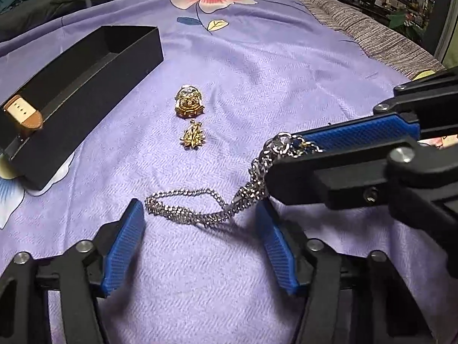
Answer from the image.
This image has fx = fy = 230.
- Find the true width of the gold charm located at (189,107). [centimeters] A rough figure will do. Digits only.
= 2
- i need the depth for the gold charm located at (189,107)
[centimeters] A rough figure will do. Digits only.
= 19
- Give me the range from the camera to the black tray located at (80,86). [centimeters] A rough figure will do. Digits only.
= 16
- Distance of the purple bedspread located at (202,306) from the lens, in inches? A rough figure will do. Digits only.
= 4
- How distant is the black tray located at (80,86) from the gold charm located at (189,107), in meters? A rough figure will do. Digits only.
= 0.09
